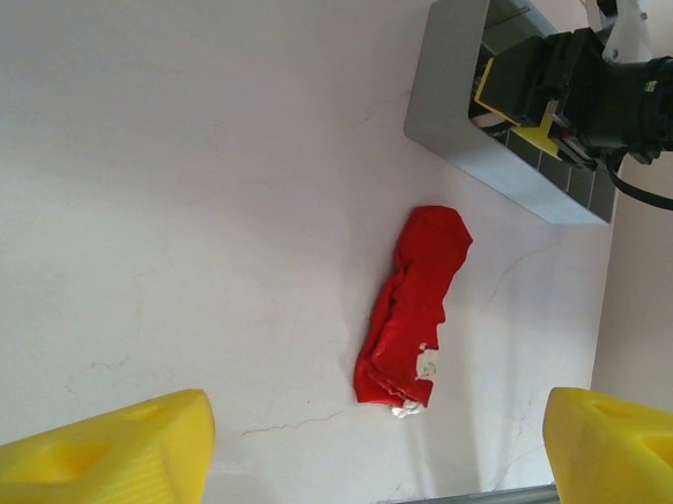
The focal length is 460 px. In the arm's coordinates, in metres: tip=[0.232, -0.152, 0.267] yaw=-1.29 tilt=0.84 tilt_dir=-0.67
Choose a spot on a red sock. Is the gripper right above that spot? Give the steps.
Red sock: at (414, 302)
Where the gripper would land: (105, 302)
Error right in the image ≈ 0.258 m
Error up in the image ≈ -0.022 m
Image right, in the arm's axes = (cos(yaw), sin(yaw)) = (cos(-1.29), sin(-1.29)) = (0.277, -0.961)
Image up, in the arm's axes = (-sin(yaw), cos(yaw)) = (0.961, 0.277)
Move = error right × image right + error up × image up = 0.258 × (0.277, -0.961) + (-0.022) × (0.961, 0.277) = (0.050, -0.254) m
Goal = tip + move = (0.232, -0.152) + (0.050, -0.254) = (0.282, -0.406) m
Length of the move = √(0.050² + (-0.254)²) = 0.259 m
Lined up (within 0.02 m)? 0.259 ≥ 0.02, so no
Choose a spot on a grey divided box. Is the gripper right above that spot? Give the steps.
Grey divided box: at (463, 140)
Where the gripper would land: (105, 302)
Error right in the image ≈ 0.285 m
Error up in the image ≈ 0.130 m
Image right, in the arm's axes = (cos(yaw), sin(yaw)) = (cos(-1.29), sin(-1.29)) = (0.277, -0.961)
Image up, in the arm's axes = (-sin(yaw), cos(yaw)) = (0.961, 0.277)
Move = error right × image right + error up × image up = 0.285 × (0.277, -0.961) + 0.130 × (0.961, 0.277) = (0.204, -0.238) m
Goal = tip + move = (0.232, -0.152) + (0.204, -0.238) = (0.436, -0.390) m
Length of the move = √(0.204² + (-0.238)²) = 0.313 m
Lined up (within 0.02 m)? 0.313 ≥ 0.02, so no
